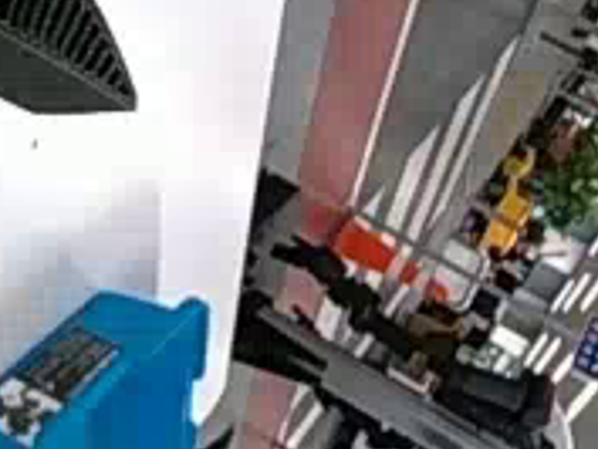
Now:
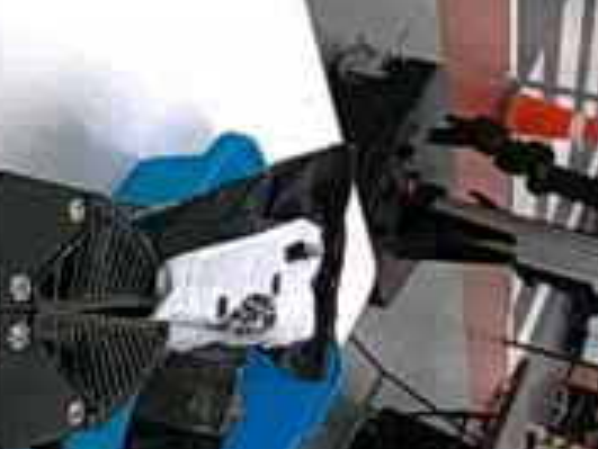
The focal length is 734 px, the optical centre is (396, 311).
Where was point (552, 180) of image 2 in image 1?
[373, 323]
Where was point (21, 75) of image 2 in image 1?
[48, 220]
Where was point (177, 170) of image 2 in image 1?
[135, 314]
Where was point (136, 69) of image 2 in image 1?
[125, 220]
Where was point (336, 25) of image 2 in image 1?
hidden
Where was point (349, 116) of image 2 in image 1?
hidden
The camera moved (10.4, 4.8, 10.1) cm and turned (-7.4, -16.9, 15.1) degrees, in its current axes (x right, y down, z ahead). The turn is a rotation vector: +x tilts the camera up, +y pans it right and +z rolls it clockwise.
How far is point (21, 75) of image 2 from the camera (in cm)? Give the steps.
In image 1: (48, 220)
Lens distortion: small
Corrected for the turn = (48, 220) rotated by (7.4, 16.9, -15.1) degrees = (259, 196)
Disparity in x = 259 - 21 = 238 px
Pixels from centre = 259 - 396 = -137 px
Depth = (focal length * move right - pixels from centre * move ahead) / disparity = (734 * 10.4 - (-137) * 10.1) / 238 = (7633.6 - (-1383.7)) / 238 = 9017.3 / 238 = 37.9 cm
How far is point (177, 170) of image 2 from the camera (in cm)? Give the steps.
In image 1: (135, 314)
Lens distortion: small
Corrected for the turn = (135, 314) rotated by (7.4, 16.9, -15.1) degrees = (356, 259)
Disparity in x = 356 - 177 = 179 px
Pixels from centre = 356 - 396 = -40 px
Depth = (focal length * move right - pixels from centre * move ahead) / disparity = (734 * 10.4 - (-40) * 10.1) / 179 = (7633.6 - (-404)) / 179 = 8037.6 / 179 = 44.9 cm
